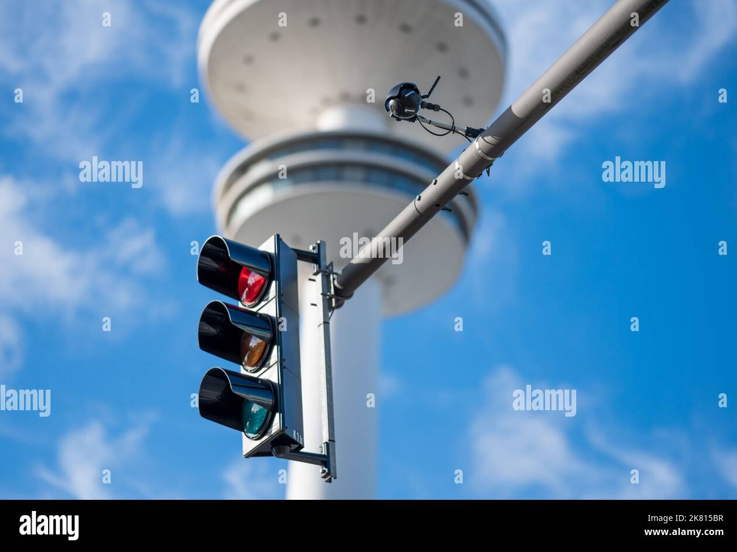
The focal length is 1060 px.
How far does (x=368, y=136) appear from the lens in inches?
1577

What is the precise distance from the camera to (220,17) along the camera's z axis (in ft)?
136

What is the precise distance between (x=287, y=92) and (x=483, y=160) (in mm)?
35908

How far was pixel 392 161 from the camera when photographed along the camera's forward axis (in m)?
40.0

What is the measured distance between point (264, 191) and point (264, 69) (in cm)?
544

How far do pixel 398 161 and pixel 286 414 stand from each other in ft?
108

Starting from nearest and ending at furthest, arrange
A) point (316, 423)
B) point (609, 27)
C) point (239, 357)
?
point (609, 27) < point (239, 357) < point (316, 423)

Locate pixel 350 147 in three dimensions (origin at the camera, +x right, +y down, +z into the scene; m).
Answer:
(-0.70, -4.83, 40.00)

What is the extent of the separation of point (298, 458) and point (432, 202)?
2286 millimetres

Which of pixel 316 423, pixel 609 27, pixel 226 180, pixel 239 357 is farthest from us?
pixel 226 180

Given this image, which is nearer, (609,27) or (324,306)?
(609,27)

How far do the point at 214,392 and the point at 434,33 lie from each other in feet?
114

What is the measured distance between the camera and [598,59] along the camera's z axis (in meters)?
6.93

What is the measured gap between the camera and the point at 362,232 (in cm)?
4084

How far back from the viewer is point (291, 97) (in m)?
43.3

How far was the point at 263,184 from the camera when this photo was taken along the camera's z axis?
132ft

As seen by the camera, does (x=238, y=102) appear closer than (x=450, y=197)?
No

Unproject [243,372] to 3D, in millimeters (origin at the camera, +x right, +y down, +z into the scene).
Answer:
(-966, 744, 8182)

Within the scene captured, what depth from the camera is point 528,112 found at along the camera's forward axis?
7493mm

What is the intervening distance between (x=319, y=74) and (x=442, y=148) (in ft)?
29.2

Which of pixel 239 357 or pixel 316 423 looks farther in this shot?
pixel 316 423

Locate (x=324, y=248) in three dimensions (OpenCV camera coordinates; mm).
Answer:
(-400, -255, 9704)

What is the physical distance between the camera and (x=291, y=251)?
345 inches
